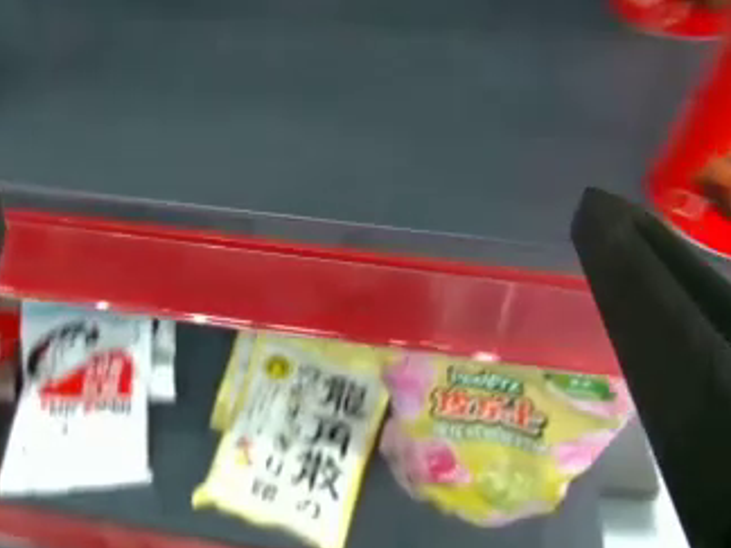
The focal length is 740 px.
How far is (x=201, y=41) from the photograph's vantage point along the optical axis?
36.3 centimetres

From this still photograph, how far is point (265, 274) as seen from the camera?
0.927 feet

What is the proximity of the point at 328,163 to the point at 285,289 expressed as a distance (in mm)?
60

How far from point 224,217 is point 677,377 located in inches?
8.06

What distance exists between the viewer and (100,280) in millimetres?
288

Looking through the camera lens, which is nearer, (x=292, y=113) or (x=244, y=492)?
(x=292, y=113)

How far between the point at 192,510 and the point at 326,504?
4.49 inches

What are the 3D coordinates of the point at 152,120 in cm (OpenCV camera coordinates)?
(-9.5, -6.9, 32.1)

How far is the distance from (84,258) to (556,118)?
0.210 m

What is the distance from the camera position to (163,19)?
0.373m

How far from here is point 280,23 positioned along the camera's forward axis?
377 millimetres

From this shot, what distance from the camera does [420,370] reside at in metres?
0.570

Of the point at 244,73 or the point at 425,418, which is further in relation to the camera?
the point at 425,418

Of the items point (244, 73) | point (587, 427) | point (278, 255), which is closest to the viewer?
point (278, 255)

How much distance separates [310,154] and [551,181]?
97mm

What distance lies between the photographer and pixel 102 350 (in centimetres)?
66.7

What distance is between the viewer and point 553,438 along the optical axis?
1.872 feet

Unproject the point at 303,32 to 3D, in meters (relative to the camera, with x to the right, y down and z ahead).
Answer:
(-0.031, -0.122, 0.372)

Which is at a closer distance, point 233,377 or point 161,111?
point 161,111

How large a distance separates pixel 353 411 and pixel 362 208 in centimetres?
41.5

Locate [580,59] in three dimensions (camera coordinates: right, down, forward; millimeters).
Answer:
(99, -101, 370)

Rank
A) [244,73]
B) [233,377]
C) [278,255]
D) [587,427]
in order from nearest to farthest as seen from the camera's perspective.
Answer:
1. [278,255]
2. [244,73]
3. [587,427]
4. [233,377]

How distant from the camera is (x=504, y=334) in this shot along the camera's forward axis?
290mm
